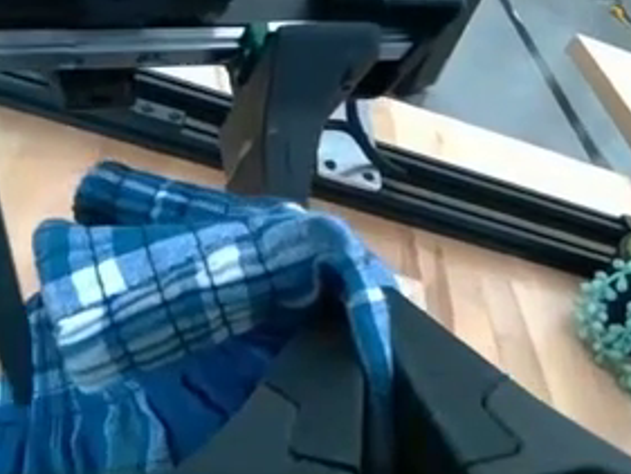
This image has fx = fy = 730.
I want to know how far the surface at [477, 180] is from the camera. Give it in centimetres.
About 60.1 centimetres.

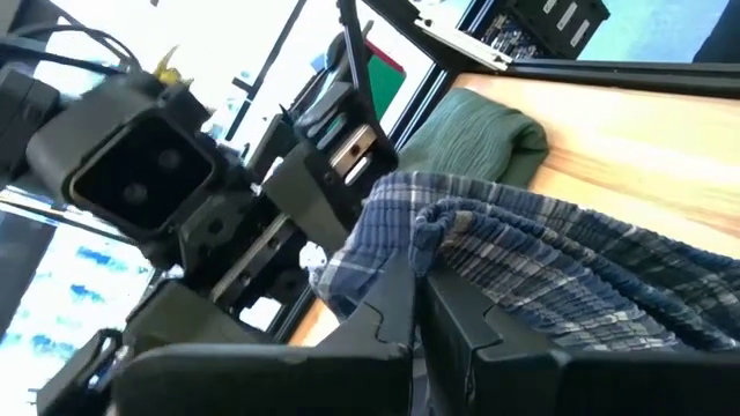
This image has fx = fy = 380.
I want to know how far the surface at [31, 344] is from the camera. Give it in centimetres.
About 268.3 centimetres.

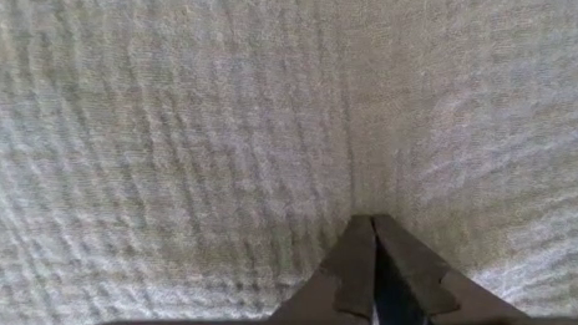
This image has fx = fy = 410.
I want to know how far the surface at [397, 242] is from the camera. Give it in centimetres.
About 8.5 centimetres.

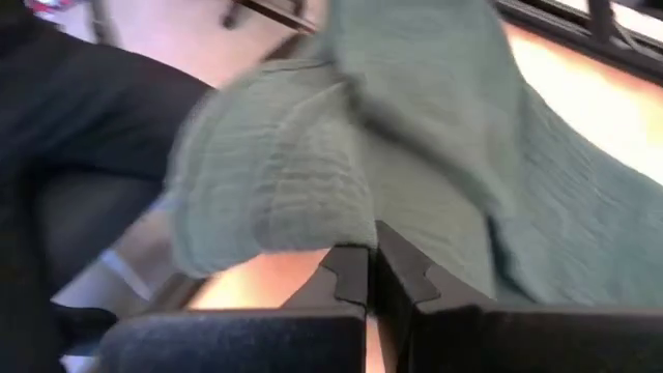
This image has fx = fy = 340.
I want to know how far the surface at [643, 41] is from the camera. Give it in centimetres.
About 43.7 centimetres.

